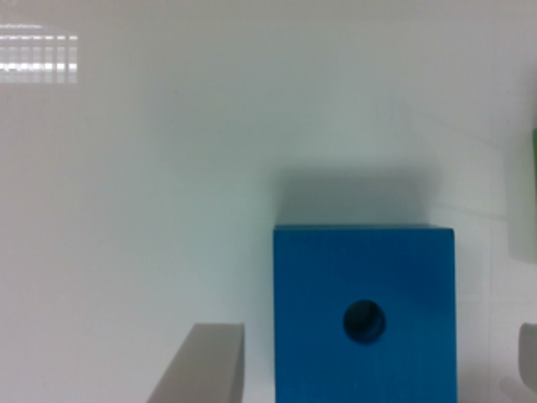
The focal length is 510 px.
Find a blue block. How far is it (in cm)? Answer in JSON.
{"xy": [395, 353], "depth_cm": 19.8}
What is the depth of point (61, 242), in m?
0.225
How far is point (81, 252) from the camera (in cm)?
22.5
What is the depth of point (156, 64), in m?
0.224
